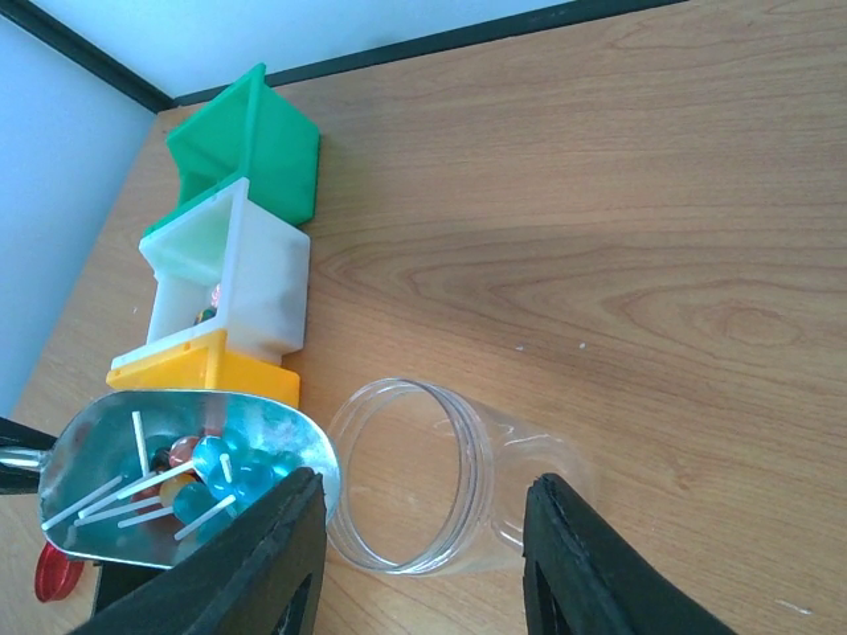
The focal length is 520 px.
- Swiping the scoop located at (95,449) away from the gripper: left or right, from the camera's view?
(A) right (B) left
- B
- Which way should the pale translucent white bin located at (230,238) slide to reach the farther side edge of the photo, right or left?
(A) right (B) left
- A
- Would the NumPy slice img[:, img.shape[1] // 2:] include the scoop located at (95,449)?
(A) no (B) yes
- A
